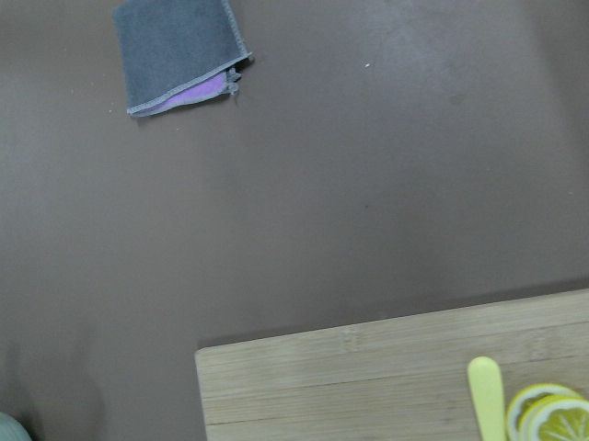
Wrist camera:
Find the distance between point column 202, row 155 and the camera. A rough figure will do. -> approx. 41 cm
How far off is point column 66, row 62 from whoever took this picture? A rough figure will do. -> approx. 47 cm
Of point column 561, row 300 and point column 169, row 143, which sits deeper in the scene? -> point column 169, row 143
